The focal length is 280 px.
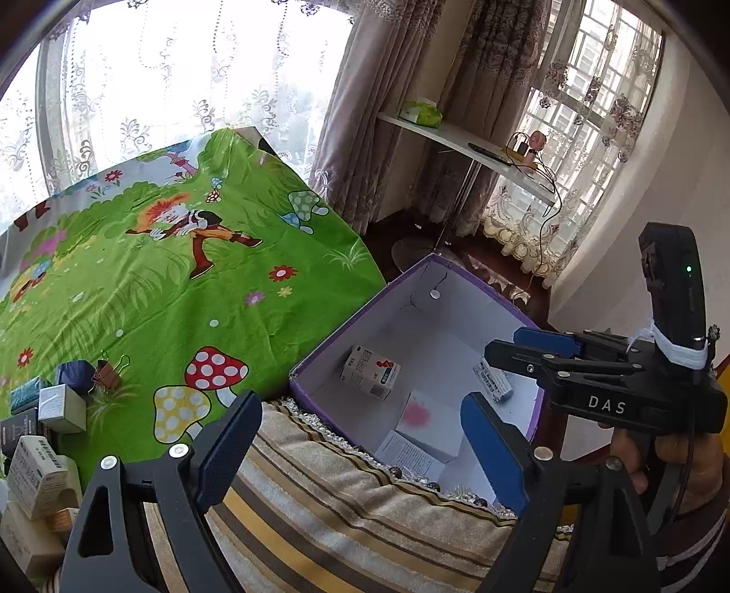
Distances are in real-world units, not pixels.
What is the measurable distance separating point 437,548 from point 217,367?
0.772 ft

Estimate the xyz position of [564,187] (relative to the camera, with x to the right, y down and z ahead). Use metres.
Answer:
(1.110, -0.698, 1.114)

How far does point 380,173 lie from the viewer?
3.834 ft

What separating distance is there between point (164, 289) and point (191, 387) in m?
0.14

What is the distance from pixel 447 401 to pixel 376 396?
11.5cm

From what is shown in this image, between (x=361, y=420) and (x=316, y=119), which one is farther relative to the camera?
(x=316, y=119)

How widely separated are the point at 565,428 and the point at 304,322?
4.139 ft

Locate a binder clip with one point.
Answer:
(107,371)

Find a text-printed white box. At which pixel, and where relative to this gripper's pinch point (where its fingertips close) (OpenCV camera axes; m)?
[406,455], offset (0.053, 0.127, 0.163)

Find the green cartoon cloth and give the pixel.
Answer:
(183, 297)

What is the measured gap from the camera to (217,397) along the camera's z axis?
22.5 cm

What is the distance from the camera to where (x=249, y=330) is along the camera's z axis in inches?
10.91

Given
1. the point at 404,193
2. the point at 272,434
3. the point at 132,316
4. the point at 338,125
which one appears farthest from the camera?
the point at 404,193

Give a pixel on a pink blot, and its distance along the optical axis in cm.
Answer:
(426, 421), 33.0 cm

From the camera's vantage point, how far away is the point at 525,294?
1519 mm

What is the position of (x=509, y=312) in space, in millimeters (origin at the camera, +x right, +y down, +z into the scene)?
(233, -5, 395)

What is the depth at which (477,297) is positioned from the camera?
421 mm

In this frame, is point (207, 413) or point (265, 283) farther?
point (265, 283)

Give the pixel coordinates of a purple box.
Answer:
(347, 329)

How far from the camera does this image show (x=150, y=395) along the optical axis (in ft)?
0.67

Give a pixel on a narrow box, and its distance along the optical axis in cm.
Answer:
[492,381], 40.6 cm

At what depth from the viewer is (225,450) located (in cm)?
7.6

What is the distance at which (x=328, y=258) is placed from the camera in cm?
36.2
